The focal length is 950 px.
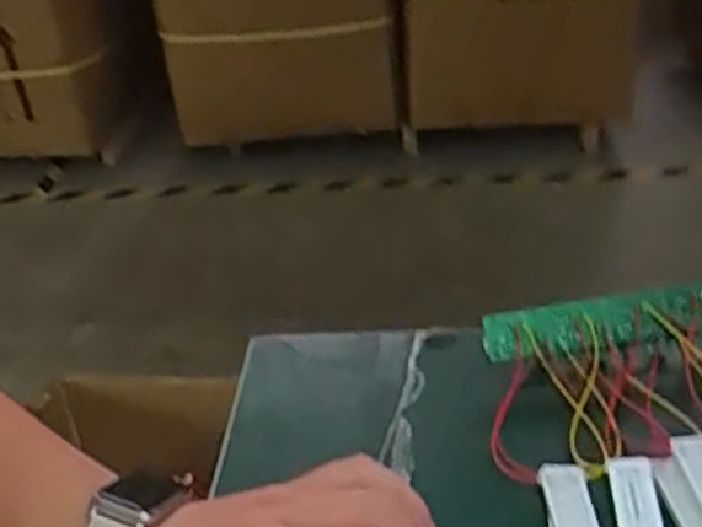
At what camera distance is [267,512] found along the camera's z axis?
1.275ft

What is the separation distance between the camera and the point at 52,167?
2.580 metres

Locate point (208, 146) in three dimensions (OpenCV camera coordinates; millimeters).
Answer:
(-376, -308, 2542)

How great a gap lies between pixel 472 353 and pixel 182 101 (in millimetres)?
2139

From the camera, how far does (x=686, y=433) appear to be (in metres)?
0.482

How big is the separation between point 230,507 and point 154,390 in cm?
45.9

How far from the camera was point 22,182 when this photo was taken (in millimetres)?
2583

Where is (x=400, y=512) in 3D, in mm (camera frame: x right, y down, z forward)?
(20, 102, 386)

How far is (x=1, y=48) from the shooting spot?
7.846ft

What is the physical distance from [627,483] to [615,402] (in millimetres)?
63

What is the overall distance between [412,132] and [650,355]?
2.111 m

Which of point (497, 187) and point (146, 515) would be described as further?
point (497, 187)

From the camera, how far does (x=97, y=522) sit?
40.8 cm

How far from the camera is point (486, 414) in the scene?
0.500m

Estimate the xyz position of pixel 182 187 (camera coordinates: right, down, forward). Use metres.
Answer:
(-0.446, -0.202, 2.550)

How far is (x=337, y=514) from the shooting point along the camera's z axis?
1.257 feet

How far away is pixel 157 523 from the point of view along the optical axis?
0.405 m

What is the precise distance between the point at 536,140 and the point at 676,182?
0.392 meters

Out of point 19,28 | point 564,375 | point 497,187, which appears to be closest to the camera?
point 564,375

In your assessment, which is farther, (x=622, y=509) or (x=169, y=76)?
(x=169, y=76)

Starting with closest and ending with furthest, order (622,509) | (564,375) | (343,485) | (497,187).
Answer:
(343,485) → (622,509) → (564,375) → (497,187)

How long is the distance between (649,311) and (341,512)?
246mm

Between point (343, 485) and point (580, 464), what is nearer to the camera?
point (343, 485)
